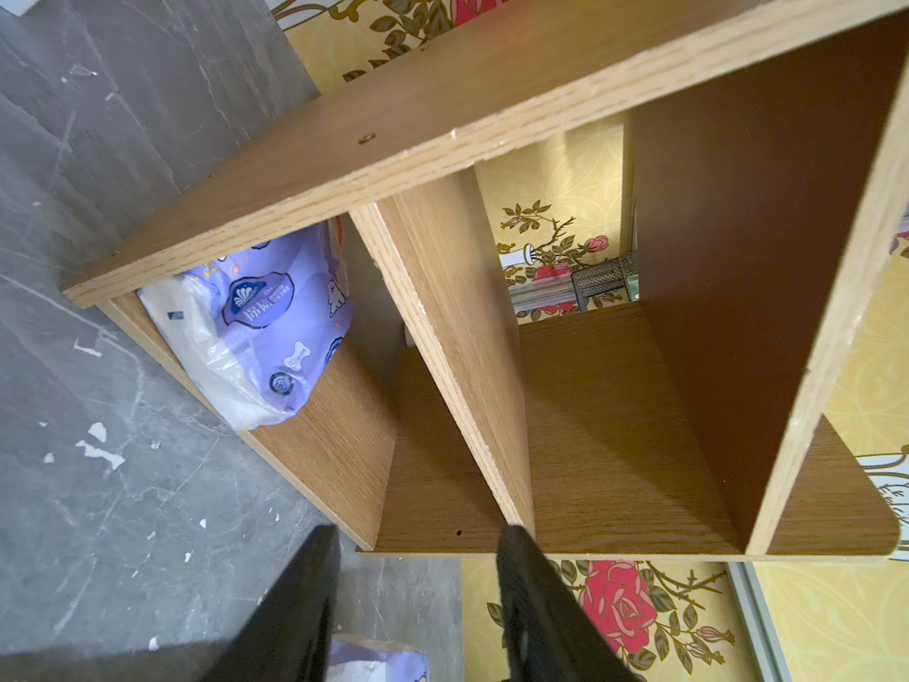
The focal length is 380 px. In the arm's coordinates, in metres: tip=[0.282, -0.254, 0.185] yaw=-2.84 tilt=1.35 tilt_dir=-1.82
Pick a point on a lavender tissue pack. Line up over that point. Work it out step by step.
Lavender tissue pack: at (266, 331)
Where the gripper would land: (11, 554)
Offset right in the image ≈ 0.042 m
Offset up in the image ≈ 0.105 m
Image right, in the arm's axes = (cos(yaw), sin(yaw)) = (cos(-2.84), sin(-2.84)) = (-0.955, -0.297)
Image up, in the arm's axes = (-sin(yaw), cos(yaw)) = (0.297, -0.955)
Move = offset right × image right + offset up × image up = 0.042 × (-0.955, -0.297) + 0.105 × (0.297, -0.955) = (-0.009, -0.113) m
New position = tip + move = (0.282, -0.254) + (-0.009, -0.113) = (0.273, -0.367) m
Distance to move = √((-0.009)² + (-0.113)²) = 0.113 m
Lined up already (within 0.02 m)? 0.113 ≥ 0.02, so no
